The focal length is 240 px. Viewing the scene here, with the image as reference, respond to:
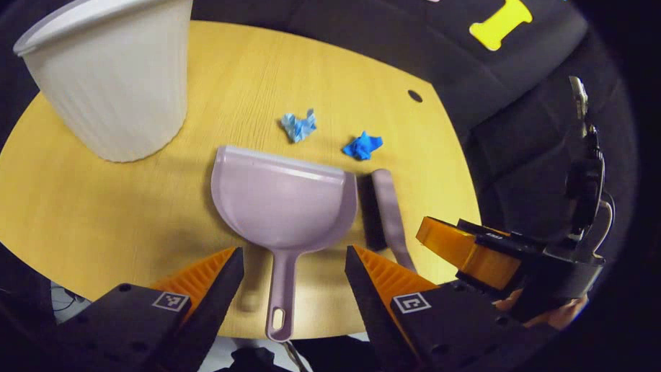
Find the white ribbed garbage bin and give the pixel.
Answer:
(117,68)

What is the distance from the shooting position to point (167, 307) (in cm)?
5.7

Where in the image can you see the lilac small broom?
(385,212)

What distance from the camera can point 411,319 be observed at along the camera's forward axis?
66 mm

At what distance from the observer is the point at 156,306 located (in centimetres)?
5.5

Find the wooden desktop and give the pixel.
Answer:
(121,223)

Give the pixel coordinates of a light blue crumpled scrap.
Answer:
[298,125]

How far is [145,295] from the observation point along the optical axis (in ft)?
0.193

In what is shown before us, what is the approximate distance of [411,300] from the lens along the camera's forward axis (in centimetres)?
7.8

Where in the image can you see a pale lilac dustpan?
(282, 205)

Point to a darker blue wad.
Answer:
(362,145)
